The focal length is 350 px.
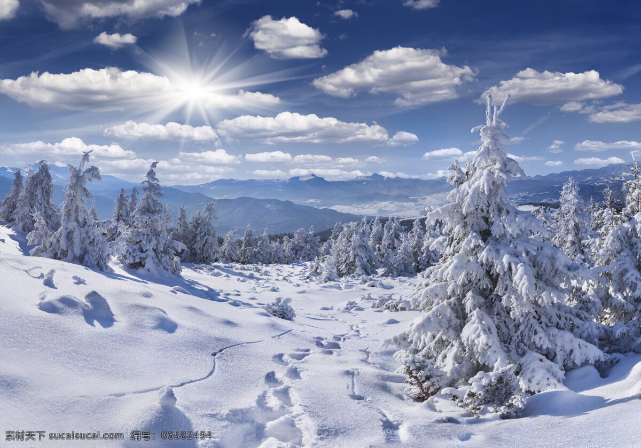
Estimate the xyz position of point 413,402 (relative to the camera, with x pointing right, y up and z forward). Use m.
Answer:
(2.24, -4.28, 8.34)

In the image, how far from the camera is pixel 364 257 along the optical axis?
4847 centimetres

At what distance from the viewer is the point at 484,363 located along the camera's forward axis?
890 centimetres

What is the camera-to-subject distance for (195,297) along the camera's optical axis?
1692 cm

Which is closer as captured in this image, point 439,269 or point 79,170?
point 439,269

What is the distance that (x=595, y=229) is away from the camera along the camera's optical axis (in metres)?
44.6

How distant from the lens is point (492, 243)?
9188mm

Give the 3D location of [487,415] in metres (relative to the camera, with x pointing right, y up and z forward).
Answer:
(3.40, -3.91, 7.08)

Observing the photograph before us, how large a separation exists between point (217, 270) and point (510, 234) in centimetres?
3260

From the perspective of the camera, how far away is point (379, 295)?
2848 cm

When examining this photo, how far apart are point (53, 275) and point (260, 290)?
17.4 m

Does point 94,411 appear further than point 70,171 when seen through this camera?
No

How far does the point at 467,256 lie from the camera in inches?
374

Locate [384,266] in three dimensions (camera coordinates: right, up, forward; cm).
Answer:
(1011, -677, 5500)

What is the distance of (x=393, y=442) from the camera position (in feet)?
19.9

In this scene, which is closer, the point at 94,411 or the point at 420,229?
the point at 94,411

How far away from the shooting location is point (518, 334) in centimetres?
890

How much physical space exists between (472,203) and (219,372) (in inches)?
297

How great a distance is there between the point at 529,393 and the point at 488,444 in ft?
9.14

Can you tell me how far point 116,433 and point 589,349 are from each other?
32.2 feet

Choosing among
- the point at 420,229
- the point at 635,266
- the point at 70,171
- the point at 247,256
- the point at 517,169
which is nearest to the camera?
the point at 517,169

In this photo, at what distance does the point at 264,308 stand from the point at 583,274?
13.5 meters

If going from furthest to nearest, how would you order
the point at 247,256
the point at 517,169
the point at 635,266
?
1. the point at 247,256
2. the point at 635,266
3. the point at 517,169
